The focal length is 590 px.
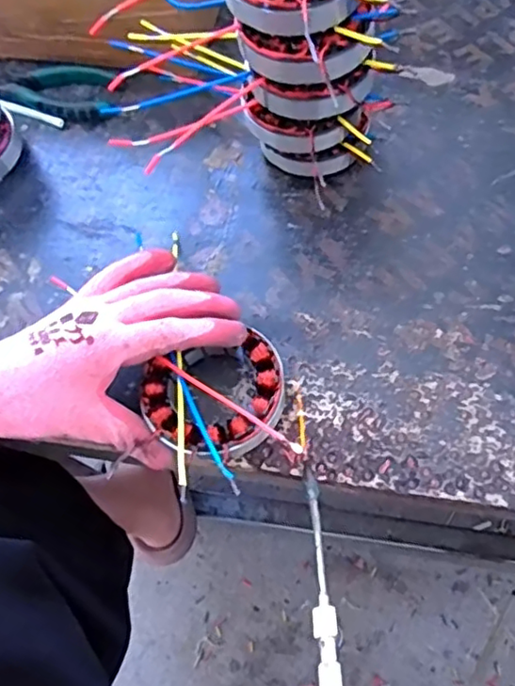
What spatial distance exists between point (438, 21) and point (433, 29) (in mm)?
15

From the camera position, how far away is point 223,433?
362 mm

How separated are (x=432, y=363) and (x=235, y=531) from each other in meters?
0.60

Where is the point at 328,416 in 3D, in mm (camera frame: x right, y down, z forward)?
(47, 47, 381)

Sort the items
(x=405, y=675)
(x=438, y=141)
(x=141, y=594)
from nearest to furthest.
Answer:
(x=438, y=141) → (x=405, y=675) → (x=141, y=594)

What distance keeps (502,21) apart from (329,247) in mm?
293

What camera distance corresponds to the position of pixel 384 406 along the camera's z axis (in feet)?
1.24

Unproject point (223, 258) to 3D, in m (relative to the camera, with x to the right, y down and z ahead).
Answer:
(-0.023, -0.063, 0.442)

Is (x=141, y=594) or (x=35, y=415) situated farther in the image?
(x=141, y=594)

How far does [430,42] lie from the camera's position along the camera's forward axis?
513 mm

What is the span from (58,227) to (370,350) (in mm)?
259

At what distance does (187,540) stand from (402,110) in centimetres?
54.4

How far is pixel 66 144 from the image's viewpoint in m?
0.51

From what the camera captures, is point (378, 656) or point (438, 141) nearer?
point (438, 141)

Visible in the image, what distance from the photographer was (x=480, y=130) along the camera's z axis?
1.511 ft

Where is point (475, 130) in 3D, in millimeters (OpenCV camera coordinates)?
(179, -174, 461)

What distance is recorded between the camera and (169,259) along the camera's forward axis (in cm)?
41.0

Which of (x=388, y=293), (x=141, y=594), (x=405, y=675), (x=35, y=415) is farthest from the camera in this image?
(x=141, y=594)

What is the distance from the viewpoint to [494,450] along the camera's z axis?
354 mm

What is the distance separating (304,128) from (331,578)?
657 mm

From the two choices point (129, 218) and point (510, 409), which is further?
point (129, 218)

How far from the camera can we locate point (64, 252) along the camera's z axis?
46.3 centimetres

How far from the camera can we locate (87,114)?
50.4cm
